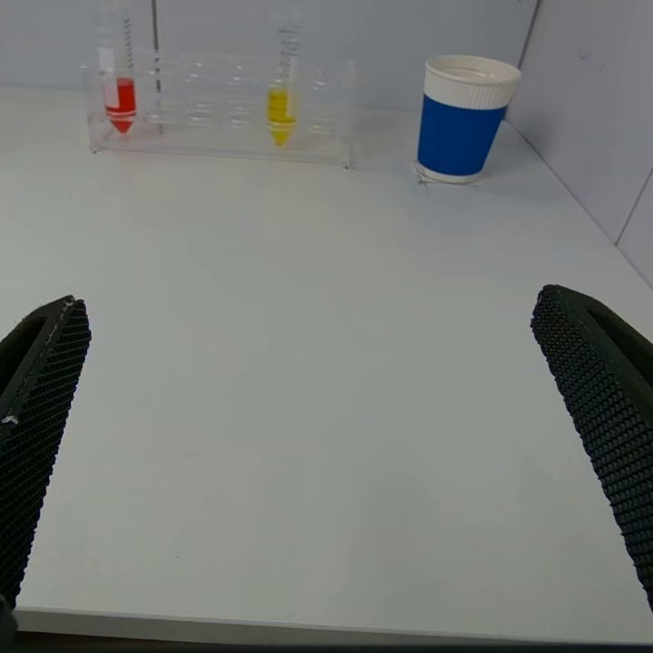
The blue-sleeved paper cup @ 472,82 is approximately 6.2 centimeters in width.
